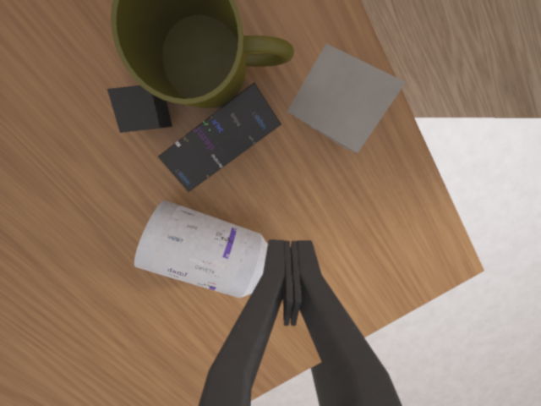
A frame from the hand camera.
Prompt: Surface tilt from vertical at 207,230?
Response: Around 28°.

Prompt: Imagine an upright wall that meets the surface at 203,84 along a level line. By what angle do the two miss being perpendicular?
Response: Around 0°.

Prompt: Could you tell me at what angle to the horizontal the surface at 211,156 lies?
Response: Around 0°.

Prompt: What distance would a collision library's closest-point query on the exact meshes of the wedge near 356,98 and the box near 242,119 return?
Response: Around 1.5 centimeters.

